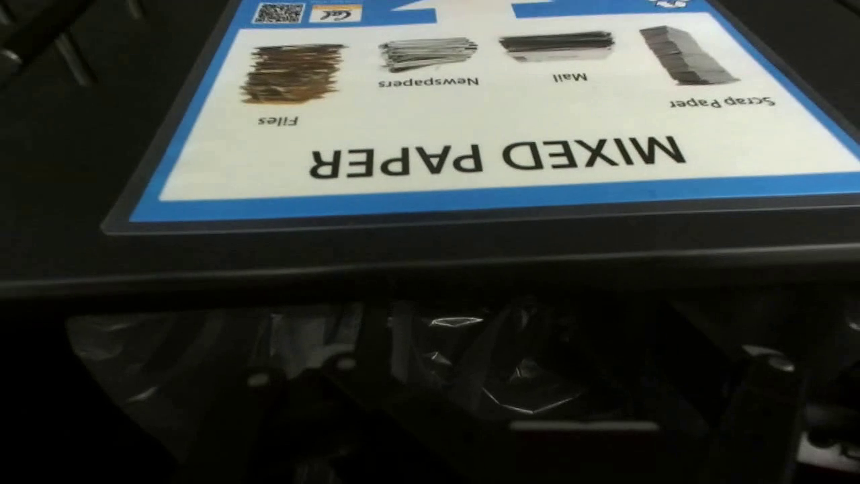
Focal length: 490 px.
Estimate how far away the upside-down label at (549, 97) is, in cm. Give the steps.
Real size: about 28.3 cm
Opposite edges: (184, 112), (797, 87)
Apparent size = sqrt((797 - 184)^2 + (112 - 87)^2) = 614 px
Depth = focal length * real size / apparent size = 490 * 28.3 / 614 = 22.6 cm
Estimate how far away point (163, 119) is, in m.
0.219
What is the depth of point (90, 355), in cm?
23.0
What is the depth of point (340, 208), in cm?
17.9
